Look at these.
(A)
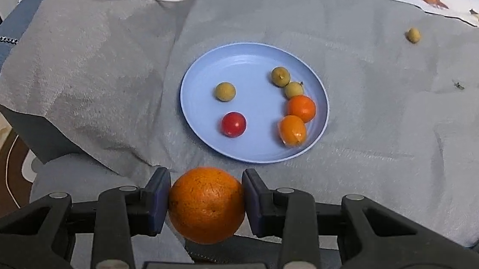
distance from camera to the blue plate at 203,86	17.0 in
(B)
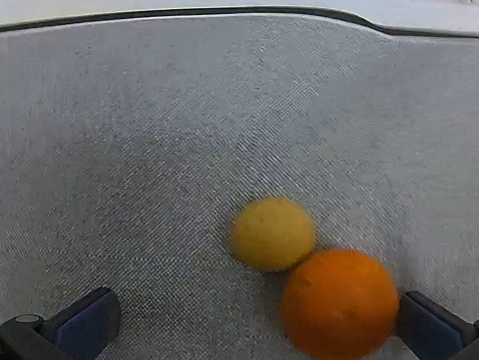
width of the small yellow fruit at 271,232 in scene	1.2 in
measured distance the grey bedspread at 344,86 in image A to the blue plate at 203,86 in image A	8.4 in
